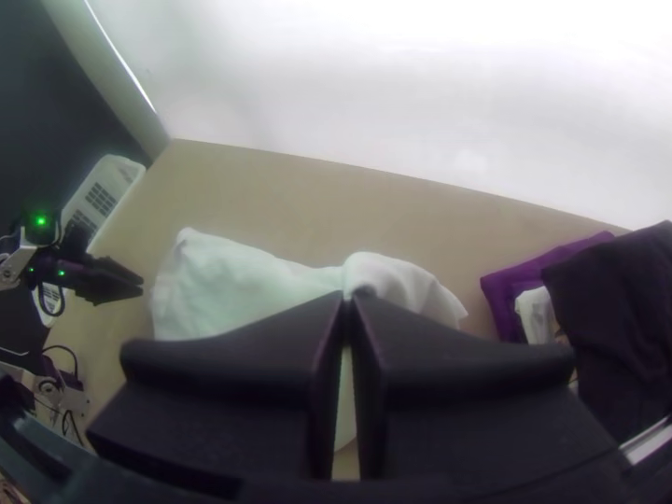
Prompt: Is the spot at [232, 214] set back farther from the camera than the spot at [613, 126]? Answer yes or no.
Response: yes

Prompt: depth of the spot at [98, 259]
Roughly is fine.
Response: 0.40 meters

Prompt: Report the depth value at the spot at [469, 42]. Roughly is fine.
Response: 0.36 meters

Prompt: Next, the distance between the spot at [166, 410] and the spot at [418, 202]. Roughly is fine.
Response: 0.48 meters

Prompt: Who's closer to the camera, the spot at [166, 410] or the spot at [418, 202]?
Response: the spot at [166, 410]

Prompt: What's the depth of the spot at [263, 210] in this frame? Roughly is fine.
Response: 0.56 meters

